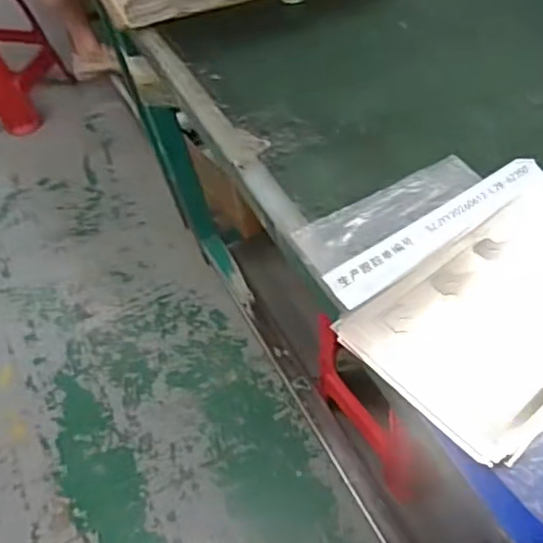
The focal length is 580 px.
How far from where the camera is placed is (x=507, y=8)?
854 millimetres

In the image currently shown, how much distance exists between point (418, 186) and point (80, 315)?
1.22 metres

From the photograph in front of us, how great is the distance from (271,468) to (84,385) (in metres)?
0.51

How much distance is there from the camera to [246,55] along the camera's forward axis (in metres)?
0.85

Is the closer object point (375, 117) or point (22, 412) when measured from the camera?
point (375, 117)

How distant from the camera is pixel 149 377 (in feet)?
4.86

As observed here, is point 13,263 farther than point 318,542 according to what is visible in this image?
Yes

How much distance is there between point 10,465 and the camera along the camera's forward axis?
140.7 cm

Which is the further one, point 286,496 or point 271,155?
point 286,496

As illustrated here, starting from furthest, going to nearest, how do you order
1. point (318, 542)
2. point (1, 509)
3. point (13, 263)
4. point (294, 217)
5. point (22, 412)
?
point (13, 263)
point (22, 412)
point (1, 509)
point (318, 542)
point (294, 217)

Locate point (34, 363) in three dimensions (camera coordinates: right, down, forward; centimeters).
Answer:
(-54.1, 23.1, 157.1)

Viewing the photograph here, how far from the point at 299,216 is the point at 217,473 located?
83.1cm

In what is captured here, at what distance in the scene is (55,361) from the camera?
5.136 feet

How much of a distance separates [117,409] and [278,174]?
93.7 cm

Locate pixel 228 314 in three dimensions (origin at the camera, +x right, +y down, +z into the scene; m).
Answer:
(-0.091, 0.117, 1.546)

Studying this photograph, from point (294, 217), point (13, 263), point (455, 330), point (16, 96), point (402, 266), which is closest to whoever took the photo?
point (455, 330)

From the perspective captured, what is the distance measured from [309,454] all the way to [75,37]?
1487mm

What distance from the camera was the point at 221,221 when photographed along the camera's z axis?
1.60m

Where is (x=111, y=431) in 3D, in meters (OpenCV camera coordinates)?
(-0.337, 0.366, 1.408)

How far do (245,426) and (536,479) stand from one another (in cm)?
99.0

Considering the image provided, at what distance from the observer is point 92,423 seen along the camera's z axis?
1430 millimetres

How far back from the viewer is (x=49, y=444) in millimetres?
1420

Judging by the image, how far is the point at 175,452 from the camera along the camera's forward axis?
1.34 meters
